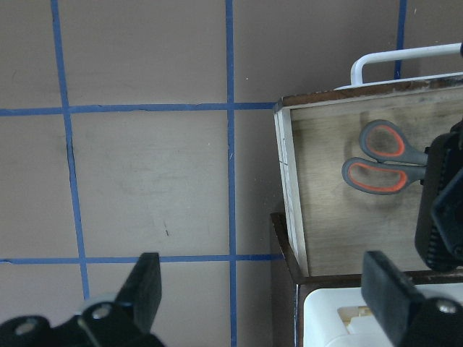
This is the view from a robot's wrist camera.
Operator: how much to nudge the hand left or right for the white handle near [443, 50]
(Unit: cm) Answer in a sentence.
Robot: For the fingers to line up with the white handle near [443, 50], the hand should shift 19.4 cm to the right.
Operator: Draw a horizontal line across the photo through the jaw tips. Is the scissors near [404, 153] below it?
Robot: No.
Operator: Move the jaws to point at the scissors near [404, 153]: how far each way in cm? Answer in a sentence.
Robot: To line the gripper up with the scissors near [404, 153], it should move 17.1 cm to the right and 1.3 cm up.
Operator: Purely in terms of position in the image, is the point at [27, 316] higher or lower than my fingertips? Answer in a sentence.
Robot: In the image, the point at [27, 316] appears lower than the fingertips.
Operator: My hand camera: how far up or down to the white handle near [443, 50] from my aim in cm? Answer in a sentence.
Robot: In tool coordinates, the vertical delta from the gripper's pointing axis to the white handle near [443, 50] is 12.3 cm up.
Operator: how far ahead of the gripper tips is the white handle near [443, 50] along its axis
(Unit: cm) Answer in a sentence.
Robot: The axial distance from the jaws to the white handle near [443, 50] is 21.9 cm.
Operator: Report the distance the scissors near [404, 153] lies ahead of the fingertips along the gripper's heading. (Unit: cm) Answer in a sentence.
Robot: The fingertips would draw even with the scissors near [404, 153] after a forward move of 23.4 cm.
